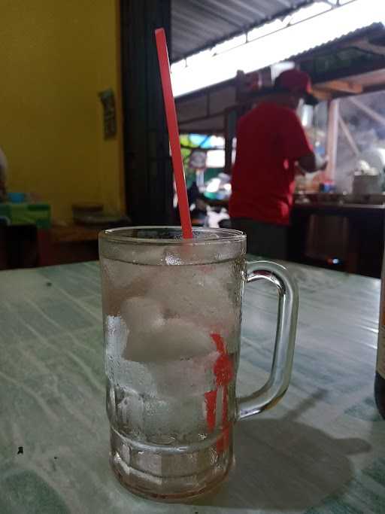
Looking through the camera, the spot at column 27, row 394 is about 42.6cm away.
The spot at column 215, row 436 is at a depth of 33.9cm.
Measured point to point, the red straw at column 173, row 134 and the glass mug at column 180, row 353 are 12.4cm apart.
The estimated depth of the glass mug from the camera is 32.6cm.
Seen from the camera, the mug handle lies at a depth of 36.0cm.
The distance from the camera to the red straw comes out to 36.6cm.
